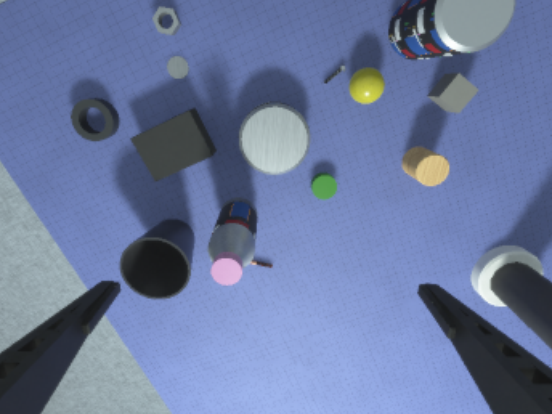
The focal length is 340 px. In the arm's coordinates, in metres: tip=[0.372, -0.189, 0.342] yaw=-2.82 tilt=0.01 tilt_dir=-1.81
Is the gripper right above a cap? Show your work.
Cap: at (323, 185)
Going straight down, the gripper lands at: (268, 141)
Error right in the image ≈ 0.071 m
Error up in the image ≈ -0.058 m
Image right, in the arm's axes = (cos(yaw), sin(yaw)) = (cos(-2.82), sin(-2.82)) = (-0.949, -0.316)
Image up, in the arm's axes = (-sin(yaw), cos(yaw)) = (0.316, -0.949)
Move = error right × image right + error up × image up = 0.071 × (-0.949, -0.316) + (-0.058) × (0.316, -0.949) = (-0.086, 0.033) m
New position = tip + move = (0.372, -0.189) + (-0.086, 0.033) = (0.286, -0.156) m
Distance to move = √((-0.086)² + 0.033²) = 0.092 m
Lined up (within 0.02 m)? 0.092 ≥ 0.02, so no
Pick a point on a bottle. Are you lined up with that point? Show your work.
Bottle: at (233, 241)
Going straight down, the gripper lands at: (268, 141)
Error right in the image ≈ -0.035 m
Error up in the image ≈ -0.089 m
Image right, in the arm's axes = (cos(yaw), sin(yaw)) = (cos(-2.82), sin(-2.82)) = (-0.949, -0.316)
Image up, in the arm's axes = (-sin(yaw), cos(yaw)) = (0.316, -0.949)
Move = error right × image right + error up × image up = -0.035 × (-0.949, -0.316) + (-0.089) × (0.316, -0.949) = (0.005, 0.096) m
New position = tip + move = (0.372, -0.189) + (0.005, 0.096) = (0.377, -0.093) m
Distance to move = √(0.005² + 0.096²) = 0.096 m
Lined up (within 0.02 m)? 0.096 ≥ 0.02, so no
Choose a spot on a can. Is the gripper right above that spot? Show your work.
Can: at (275, 138)
Going straight down, the gripper lands at: (268, 141)
Error right in the image ≈ 0.009 m
Error up in the image ≈ 0.003 m
Image right, in the arm's axes = (cos(yaw), sin(yaw)) = (cos(-2.82), sin(-2.82)) = (-0.949, -0.316)
Image up, in the arm's axes = (-sin(yaw), cos(yaw)) = (0.316, -0.949)
Move = error right × image right + error up × image up = 0.009 × (-0.949, -0.316) + 0.003 × (0.316, -0.949) = (-0.008, -0.006) m
New position = tip + move = (0.372, -0.189) + (-0.008, -0.006) = (0.364, -0.195) m
Distance to move = √((-0.008)² + (-0.006)²) = 0.010 m
Lined up (within 0.02 m)? 0.010 < 0.02, so yes
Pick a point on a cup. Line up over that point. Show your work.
Cup: at (159, 260)
Going straight down, the gripper lands at: (268, 141)
Error right in the image ≈ -0.146 m
Error up in the image ≈ -0.166 m
Image right, in the arm's axes = (cos(yaw), sin(yaw)) = (cos(-2.82), sin(-2.82)) = (-0.949, -0.316)
Image up, in the arm's axes = (-sin(yaw), cos(yaw)) = (0.316, -0.949)
Move = error right × image right + error up × image up = -0.146 × (-0.949, -0.316) + (-0.166) × (0.316, -0.949) = (0.086, 0.204) m
New position = tip + move = (0.372, -0.189) + (0.086, 0.204) = (0.458, 0.015) m
Distance to move = √(0.086² + 0.204²) = 0.221 m
Lined up to begin with (within 0.02 m)? 0.221 ≥ 0.02, so no
